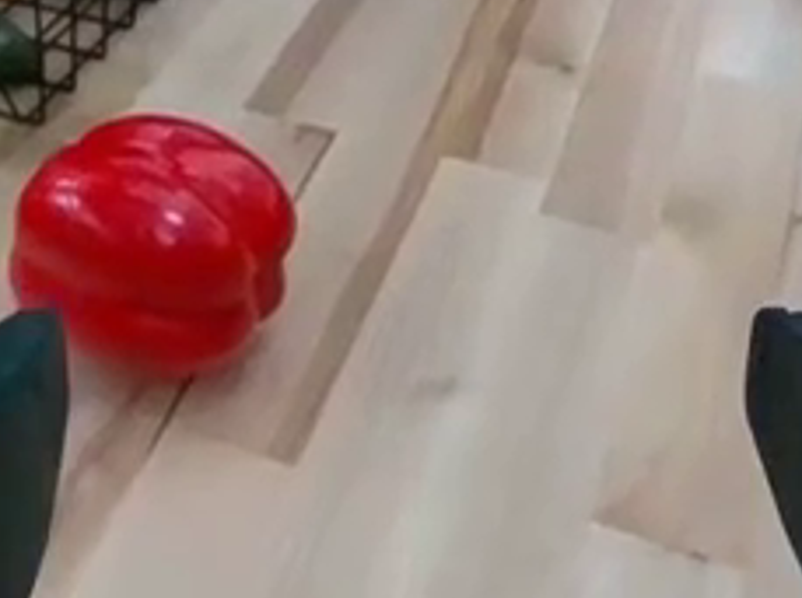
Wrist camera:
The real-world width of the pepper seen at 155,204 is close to 3.3 inches.
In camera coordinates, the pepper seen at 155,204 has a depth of 13.3 inches.
